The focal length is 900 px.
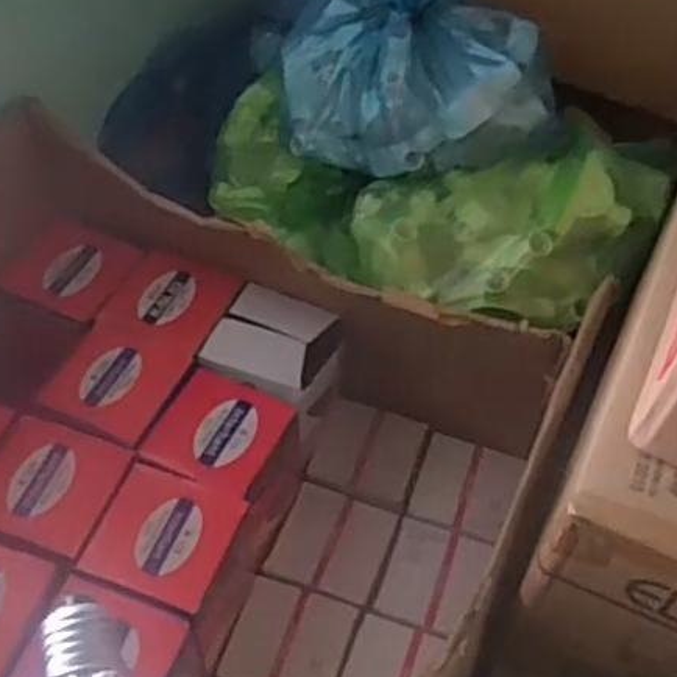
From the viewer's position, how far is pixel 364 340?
3.628 ft

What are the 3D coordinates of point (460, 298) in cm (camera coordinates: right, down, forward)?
(11.5, -3.7, 85.2)

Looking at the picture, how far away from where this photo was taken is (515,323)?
79.9cm

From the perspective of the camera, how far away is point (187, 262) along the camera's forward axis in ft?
3.309

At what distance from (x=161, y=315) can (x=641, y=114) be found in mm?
612

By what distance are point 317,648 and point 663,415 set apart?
519mm

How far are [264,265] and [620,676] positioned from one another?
569 mm

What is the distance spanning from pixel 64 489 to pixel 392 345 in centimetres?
44.4

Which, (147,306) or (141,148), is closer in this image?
(147,306)

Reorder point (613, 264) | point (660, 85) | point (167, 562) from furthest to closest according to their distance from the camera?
point (660, 85), point (613, 264), point (167, 562)

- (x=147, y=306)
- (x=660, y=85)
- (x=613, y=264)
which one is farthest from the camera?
(x=660, y=85)

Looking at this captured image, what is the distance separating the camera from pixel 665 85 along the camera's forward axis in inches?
41.86

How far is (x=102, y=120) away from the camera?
105.0cm

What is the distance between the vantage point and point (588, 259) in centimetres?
86.8

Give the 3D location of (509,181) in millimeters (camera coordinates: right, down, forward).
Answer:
(161, -147, 861)

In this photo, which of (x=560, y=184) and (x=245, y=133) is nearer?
(x=560, y=184)

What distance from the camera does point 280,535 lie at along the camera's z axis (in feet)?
3.223

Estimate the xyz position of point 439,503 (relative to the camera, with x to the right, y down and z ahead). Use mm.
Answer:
(115, 189, 1021)

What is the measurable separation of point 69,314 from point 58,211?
0.423 ft

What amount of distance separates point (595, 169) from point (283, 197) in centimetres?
31.9

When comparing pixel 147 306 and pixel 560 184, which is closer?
pixel 560 184

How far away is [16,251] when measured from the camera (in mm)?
969

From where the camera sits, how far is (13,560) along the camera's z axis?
30.65 inches
